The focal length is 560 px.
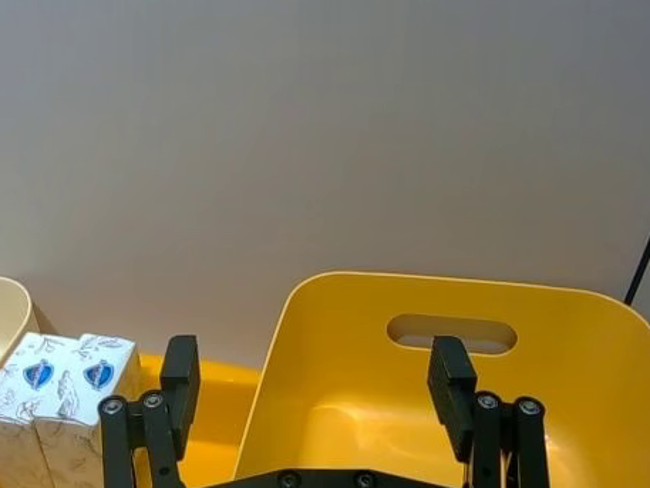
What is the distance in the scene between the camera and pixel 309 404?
0.397 m

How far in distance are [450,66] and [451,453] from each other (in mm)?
253

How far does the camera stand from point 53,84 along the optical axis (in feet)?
0.996

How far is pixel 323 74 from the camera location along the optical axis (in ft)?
0.916

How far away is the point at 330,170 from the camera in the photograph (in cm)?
31.2

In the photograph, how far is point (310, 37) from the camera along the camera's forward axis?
26.9cm

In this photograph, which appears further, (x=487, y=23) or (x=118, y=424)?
(x=487, y=23)

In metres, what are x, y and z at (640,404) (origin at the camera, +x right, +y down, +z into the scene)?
(0.169, 0.086, 0.311)

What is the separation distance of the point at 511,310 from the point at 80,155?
11.02 inches

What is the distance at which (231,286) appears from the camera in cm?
37.9

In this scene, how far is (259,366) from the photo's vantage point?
422 millimetres

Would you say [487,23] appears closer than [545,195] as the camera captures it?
Yes

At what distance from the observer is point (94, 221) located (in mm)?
361

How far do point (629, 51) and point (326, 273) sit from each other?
193mm

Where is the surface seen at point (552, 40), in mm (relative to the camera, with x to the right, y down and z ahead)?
(101, -91, 255)

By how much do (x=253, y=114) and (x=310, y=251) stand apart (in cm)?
9.5

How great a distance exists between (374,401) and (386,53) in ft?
0.803

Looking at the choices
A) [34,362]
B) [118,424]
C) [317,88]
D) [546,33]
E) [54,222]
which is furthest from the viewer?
[54,222]

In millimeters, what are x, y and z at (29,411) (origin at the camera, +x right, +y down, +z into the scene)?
(-157, 89, 284)

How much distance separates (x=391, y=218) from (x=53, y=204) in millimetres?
221

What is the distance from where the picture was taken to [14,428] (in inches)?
11.17

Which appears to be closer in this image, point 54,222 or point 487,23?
point 487,23

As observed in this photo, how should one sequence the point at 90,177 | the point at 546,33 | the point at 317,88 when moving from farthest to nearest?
the point at 90,177, the point at 317,88, the point at 546,33
